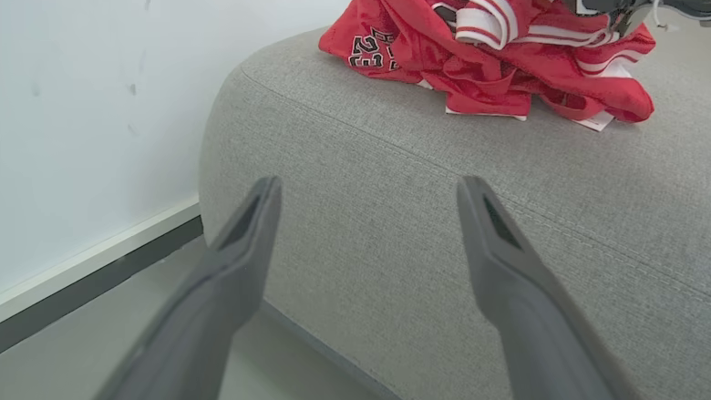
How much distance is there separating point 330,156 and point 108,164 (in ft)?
0.949

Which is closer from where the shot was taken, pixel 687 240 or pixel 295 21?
pixel 687 240

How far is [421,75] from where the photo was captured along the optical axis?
0.355m

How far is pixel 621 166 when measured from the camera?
0.309 metres

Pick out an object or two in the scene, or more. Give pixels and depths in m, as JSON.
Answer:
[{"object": "clothing", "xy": [456, 47], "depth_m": 0.312}, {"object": "seat", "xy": [620, 210], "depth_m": 0.287}]

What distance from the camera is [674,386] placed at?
10.24 inches

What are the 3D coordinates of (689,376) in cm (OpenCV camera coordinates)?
(19.9, 10.6, 25.6)

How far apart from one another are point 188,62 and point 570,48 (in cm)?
41.0

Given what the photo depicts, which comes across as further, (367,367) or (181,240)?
(181,240)

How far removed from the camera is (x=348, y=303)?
38.1 cm

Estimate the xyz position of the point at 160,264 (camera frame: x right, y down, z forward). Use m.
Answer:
(-0.259, 0.086, 0.600)

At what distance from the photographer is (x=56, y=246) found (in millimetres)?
482

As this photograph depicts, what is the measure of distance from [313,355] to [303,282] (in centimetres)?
16.5

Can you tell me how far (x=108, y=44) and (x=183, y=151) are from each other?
167 mm

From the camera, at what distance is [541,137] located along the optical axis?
0.325 m

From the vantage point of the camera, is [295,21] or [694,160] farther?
[295,21]

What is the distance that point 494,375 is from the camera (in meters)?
0.322

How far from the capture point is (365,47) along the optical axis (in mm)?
367
